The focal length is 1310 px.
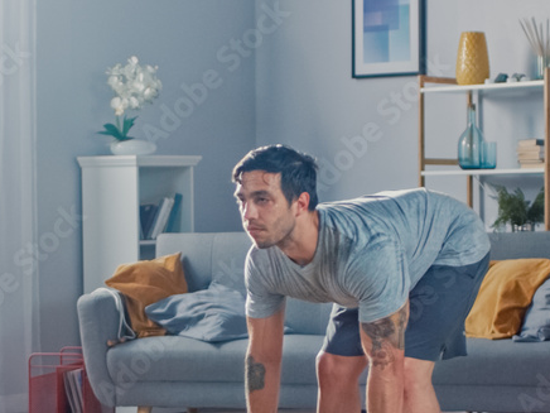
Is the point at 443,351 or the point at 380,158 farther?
the point at 380,158

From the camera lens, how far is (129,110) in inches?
243

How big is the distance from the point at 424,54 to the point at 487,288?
1.61m

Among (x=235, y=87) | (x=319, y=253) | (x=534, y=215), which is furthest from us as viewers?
(x=235, y=87)

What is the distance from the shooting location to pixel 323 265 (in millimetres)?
2916

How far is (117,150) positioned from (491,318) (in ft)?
6.46

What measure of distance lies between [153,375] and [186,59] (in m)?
2.12

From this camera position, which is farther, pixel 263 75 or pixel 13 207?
pixel 263 75

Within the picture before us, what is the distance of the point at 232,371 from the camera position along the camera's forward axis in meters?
4.82

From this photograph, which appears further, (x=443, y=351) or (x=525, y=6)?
(x=525, y=6)

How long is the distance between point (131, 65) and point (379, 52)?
47.2 inches

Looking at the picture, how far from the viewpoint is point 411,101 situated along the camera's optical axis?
6.22 metres

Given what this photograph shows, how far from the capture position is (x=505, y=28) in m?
5.89

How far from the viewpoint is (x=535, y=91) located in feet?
19.0

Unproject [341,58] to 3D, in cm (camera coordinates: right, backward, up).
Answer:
(33, -648, 72)

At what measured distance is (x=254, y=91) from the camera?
684 cm

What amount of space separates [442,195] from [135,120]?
317 centimetres

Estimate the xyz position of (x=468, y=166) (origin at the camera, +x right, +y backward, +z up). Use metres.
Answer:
(0.84, -5.69, 0.17)

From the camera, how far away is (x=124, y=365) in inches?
193

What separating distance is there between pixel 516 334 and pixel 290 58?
7.84 ft

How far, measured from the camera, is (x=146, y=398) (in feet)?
16.1

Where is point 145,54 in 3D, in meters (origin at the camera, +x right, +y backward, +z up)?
(-0.62, -6.33, 0.72)

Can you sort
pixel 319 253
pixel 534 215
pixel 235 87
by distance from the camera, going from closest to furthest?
pixel 319 253, pixel 534 215, pixel 235 87
